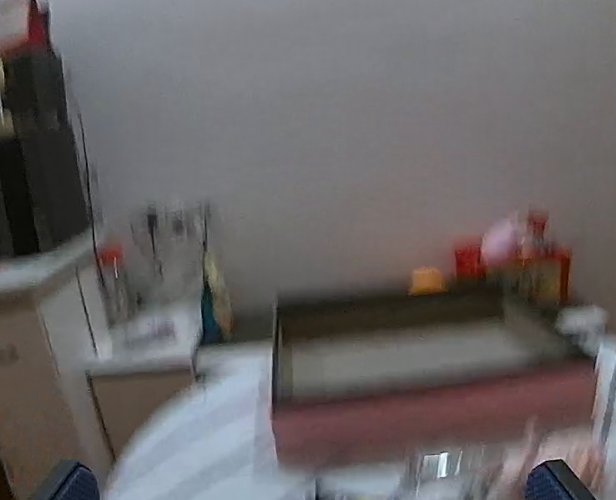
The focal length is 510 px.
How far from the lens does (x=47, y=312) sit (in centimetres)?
110.3

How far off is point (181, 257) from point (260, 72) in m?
0.617

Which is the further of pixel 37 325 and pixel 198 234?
pixel 198 234

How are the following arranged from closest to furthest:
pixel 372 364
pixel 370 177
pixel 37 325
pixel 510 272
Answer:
1. pixel 372 364
2. pixel 37 325
3. pixel 510 272
4. pixel 370 177

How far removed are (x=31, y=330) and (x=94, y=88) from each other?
2.634 ft

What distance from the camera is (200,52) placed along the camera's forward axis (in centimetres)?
145.8

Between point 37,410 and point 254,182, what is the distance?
901 millimetres

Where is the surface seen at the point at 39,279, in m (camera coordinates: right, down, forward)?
(-0.617, 0.053, 1.070)

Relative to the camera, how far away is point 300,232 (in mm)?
1586

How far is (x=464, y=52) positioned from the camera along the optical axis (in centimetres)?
148.4

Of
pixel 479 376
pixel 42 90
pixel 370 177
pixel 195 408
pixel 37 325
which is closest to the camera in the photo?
pixel 479 376

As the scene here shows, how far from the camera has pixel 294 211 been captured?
1.572 m

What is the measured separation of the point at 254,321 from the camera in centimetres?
155.1

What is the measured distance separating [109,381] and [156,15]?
3.571 feet

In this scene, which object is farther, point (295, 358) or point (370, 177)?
point (370, 177)

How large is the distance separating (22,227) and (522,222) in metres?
1.509

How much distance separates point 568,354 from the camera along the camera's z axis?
1.392 ft

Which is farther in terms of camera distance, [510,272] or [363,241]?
[363,241]

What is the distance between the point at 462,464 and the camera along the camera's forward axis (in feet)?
1.144

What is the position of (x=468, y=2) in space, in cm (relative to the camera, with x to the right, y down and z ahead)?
(50.2, -80.1, 145.0)

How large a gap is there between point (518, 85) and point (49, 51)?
1430 millimetres

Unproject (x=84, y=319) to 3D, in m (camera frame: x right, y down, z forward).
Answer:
(-0.608, 0.177, 1.300)

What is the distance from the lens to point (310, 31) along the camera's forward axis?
57.37 inches
